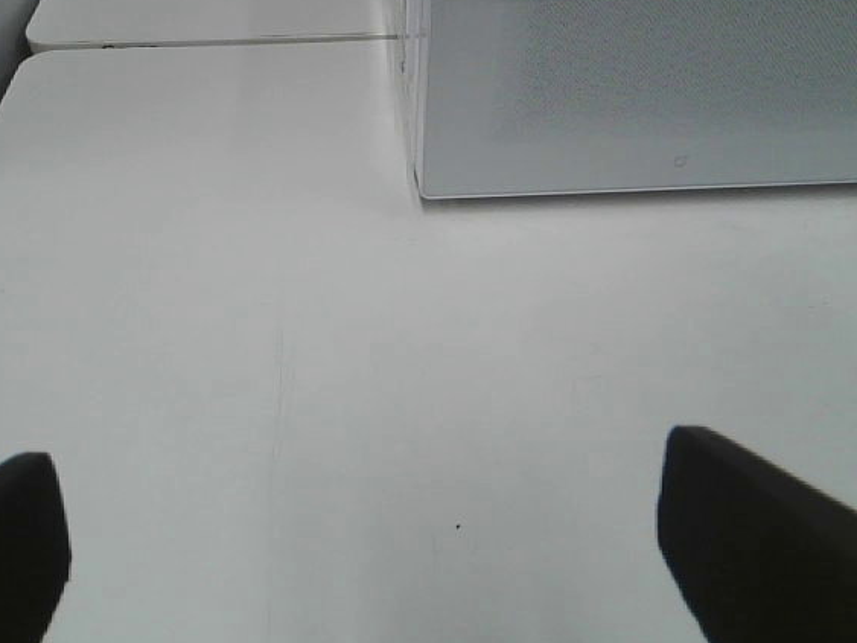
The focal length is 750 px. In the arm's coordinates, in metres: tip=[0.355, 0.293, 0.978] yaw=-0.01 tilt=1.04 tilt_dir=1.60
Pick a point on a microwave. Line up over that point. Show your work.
Microwave: at (550, 84)
Where the gripper would land: below the picture
Offset right in the picture ≈ 0.108 m
Offset up in the picture ≈ 0.346 m
Picture right, in the arm's axes = (cos(yaw), sin(yaw)) = (cos(-0.01), sin(-0.01)) = (1.000, -0.010)
Picture up, in the arm's axes = (-sin(yaw), cos(yaw)) = (0.010, 1.000)
Move = offset right * picture right + offset up * picture up = 0.108 * (1.000, -0.010) + 0.346 * (0.010, 1.000) = (0.111, 0.345) m
Target = tip + move = (0.355, 0.293) + (0.111, 0.345) = (0.466, 0.638) m
Distance to move = sqrt(0.111^2 + 0.345^2) = 0.362 m
Lined up to begin with (within 0.02 m)? 0.362 >= 0.02, so no
